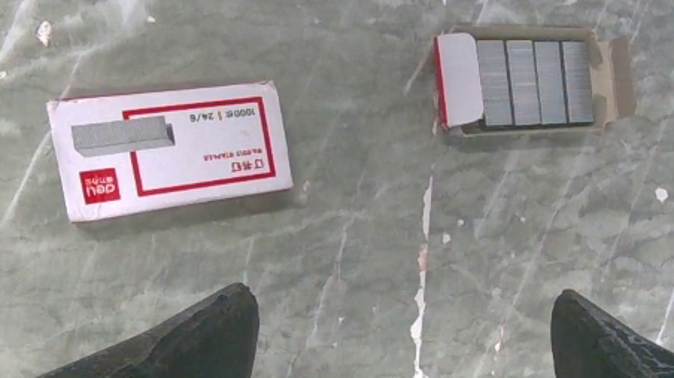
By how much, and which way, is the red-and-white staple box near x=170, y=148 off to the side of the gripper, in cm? Just about 7.5 cm to the left.
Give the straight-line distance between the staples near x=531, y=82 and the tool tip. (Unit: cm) Estimated at 14.7 cm.
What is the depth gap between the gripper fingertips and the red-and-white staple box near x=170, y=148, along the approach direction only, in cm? About 6.5 cm.
